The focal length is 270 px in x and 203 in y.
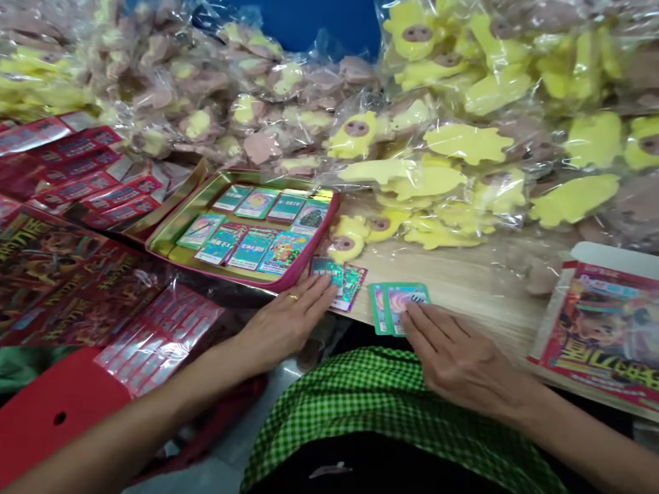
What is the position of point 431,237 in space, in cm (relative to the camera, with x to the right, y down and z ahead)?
(14.8, -2.0, 39.8)

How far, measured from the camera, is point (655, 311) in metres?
0.293

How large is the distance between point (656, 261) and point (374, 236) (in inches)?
12.49

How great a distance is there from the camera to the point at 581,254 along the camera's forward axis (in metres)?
0.336

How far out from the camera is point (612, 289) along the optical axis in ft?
0.996

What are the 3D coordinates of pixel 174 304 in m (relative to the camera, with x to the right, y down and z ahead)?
(-0.313, 0.151, 0.545)

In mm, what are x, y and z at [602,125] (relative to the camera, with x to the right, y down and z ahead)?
(361, -215, 347)

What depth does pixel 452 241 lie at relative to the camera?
39.2 cm

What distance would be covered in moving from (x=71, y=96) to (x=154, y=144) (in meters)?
0.293

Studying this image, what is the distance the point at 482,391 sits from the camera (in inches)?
10.65

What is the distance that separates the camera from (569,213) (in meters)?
0.346

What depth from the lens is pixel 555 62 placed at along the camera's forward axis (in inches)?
12.03

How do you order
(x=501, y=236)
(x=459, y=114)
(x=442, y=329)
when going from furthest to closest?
(x=501, y=236) → (x=459, y=114) → (x=442, y=329)

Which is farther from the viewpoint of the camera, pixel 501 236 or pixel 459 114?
pixel 501 236

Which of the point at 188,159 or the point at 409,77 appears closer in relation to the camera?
the point at 409,77

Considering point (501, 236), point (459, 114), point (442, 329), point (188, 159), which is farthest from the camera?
point (188, 159)

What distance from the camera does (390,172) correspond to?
35.3 cm

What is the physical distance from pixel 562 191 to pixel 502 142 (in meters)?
0.116

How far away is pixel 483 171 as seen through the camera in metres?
0.373

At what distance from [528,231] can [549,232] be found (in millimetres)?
26

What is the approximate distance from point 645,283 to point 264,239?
46.3 centimetres

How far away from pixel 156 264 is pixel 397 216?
460 millimetres
